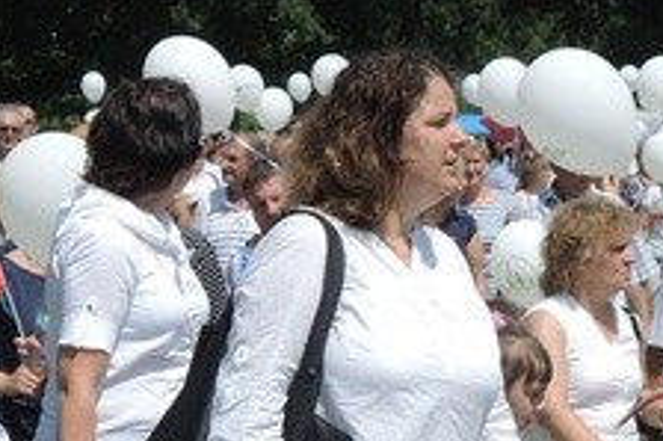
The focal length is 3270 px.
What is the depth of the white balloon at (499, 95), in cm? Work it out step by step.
Opposite edges: (514, 57), (502, 125)
Physical size ≈ 40.1 cm
Apparent size = √((514 − 502)² + (125 − 57)²) = 69 px
Depth = focal length × physical size / apparent size = 3270 × 40.1 / 69 = 1900.4 cm
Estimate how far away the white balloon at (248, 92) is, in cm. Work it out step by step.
Opposite edges: (243, 64), (250, 115)
Physical size ≈ 32.0 cm
Apparent size = √((250 − 243)² + (115 − 64)²) = 51 px
Depth = focal length × physical size / apparent size = 3270 × 32.0 / 51 = 2051.8 cm
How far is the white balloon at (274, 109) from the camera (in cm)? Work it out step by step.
Opposite edges: (274, 86), (274, 133)
Physical size ≈ 31.0 cm
Apparent size = 133 − 86 = 47 px
Depth = focal length × physical size / apparent size = 3270 × 31.0 / 47 = 2156.8 cm
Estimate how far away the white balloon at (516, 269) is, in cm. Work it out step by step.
Opposite edges: (520, 219), (515, 307)
Physical size ≈ 31.9 cm
Apparent size = √((520 − 515)² + (307 − 219)²) = 88 px
Depth = focal length × physical size / apparent size = 3270 × 31.9 / 88 = 1185.4 cm
